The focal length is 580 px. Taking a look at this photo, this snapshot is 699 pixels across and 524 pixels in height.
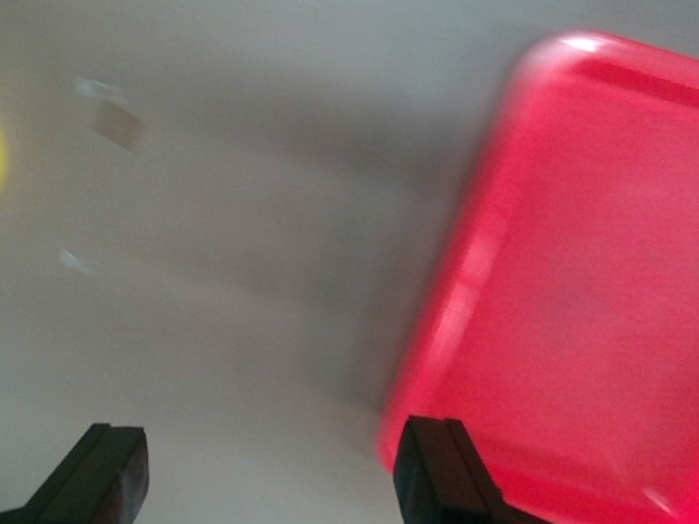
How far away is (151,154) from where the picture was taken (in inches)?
15.18

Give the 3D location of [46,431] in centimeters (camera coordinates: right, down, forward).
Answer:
(-26.3, 14.7, 48.1)

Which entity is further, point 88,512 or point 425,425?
point 425,425

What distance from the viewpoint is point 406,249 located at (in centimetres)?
40.0

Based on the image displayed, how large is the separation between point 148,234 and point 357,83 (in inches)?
7.21

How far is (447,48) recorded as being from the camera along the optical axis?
350mm

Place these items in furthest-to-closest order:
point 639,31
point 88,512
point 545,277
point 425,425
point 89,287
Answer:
point 89,287 > point 545,277 > point 639,31 > point 425,425 > point 88,512

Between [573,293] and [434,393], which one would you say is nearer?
[573,293]

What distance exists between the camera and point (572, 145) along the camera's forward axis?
366 millimetres

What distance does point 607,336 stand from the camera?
1.354 feet

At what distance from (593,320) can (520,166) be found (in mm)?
123

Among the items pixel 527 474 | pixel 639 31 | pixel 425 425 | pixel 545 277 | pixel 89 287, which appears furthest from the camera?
pixel 527 474

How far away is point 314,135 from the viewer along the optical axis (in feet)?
1.23

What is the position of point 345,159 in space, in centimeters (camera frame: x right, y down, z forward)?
(-0.3, -6.8, 37.9)

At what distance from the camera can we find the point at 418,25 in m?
0.35

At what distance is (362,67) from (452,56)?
0.182ft

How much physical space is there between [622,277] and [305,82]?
0.25m

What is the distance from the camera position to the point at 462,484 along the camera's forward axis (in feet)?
0.47

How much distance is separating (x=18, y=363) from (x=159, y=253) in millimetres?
167

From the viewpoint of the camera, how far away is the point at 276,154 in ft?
1.25

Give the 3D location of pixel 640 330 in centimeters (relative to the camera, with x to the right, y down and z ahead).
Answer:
(20.1, 4.8, 40.9)

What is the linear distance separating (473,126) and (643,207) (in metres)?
0.12

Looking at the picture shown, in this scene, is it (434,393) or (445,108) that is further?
(434,393)
